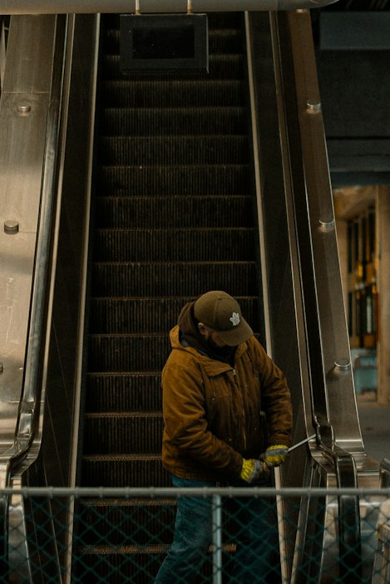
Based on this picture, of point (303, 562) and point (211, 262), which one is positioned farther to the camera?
point (211, 262)

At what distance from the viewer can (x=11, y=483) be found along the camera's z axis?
18.2 feet

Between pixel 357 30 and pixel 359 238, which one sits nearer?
pixel 357 30

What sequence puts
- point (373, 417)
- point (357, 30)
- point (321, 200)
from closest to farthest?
point (321, 200) → point (357, 30) → point (373, 417)

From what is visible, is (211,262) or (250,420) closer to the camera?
(250,420)

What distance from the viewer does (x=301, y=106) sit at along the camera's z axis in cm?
804

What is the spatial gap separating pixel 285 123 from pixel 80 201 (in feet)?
4.54

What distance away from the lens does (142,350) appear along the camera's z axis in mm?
7933

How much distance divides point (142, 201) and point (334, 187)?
19.1 metres

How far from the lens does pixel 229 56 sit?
10.2m

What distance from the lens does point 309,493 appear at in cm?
398

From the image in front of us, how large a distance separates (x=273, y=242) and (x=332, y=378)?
1.78 metres

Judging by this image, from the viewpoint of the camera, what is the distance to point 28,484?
589 centimetres

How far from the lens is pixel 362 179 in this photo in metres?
24.1

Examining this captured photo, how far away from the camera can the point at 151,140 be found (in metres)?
9.40

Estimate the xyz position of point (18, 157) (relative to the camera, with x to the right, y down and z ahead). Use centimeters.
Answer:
(-95, -72, 726)

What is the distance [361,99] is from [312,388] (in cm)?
996

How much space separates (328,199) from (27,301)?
1.82 metres

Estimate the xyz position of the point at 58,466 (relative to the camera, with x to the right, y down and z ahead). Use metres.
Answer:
(-0.70, 0.89, 6.75)

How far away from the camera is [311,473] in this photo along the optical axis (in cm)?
648

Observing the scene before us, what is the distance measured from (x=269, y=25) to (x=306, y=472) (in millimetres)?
4269

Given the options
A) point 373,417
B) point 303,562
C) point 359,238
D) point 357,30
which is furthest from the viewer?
point 359,238

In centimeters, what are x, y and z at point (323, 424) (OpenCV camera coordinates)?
(62, 64, 638)
